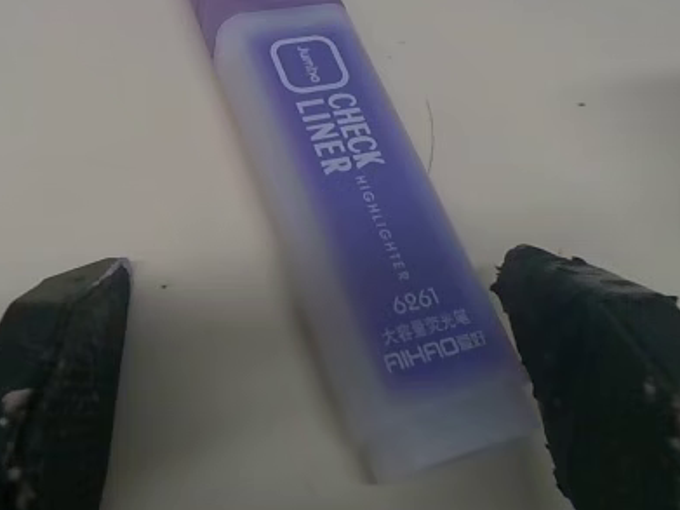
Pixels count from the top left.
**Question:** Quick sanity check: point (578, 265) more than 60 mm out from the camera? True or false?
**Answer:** true

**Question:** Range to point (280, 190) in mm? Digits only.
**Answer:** 102

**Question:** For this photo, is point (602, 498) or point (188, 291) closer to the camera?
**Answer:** point (602, 498)

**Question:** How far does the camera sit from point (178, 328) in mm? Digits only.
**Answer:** 99

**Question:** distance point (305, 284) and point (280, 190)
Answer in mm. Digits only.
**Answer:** 15

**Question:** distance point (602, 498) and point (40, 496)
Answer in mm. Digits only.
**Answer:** 59

